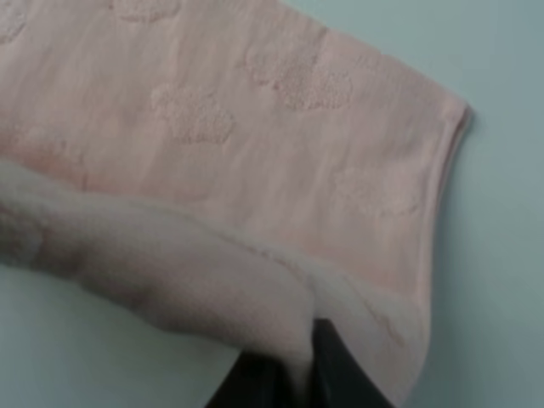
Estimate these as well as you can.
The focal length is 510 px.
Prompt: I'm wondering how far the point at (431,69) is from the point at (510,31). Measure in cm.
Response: Approx. 5.7 cm.

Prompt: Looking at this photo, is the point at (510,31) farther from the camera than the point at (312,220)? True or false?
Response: True.

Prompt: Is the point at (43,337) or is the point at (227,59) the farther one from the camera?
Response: The point at (227,59).

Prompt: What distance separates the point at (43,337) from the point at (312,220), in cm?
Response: Approx. 11.5 cm.

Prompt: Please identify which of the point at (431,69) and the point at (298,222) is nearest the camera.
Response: The point at (298,222).

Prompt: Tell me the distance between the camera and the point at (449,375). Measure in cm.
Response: Approx. 23.4 cm.

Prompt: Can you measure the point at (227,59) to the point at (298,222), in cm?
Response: Approx. 8.2 cm.

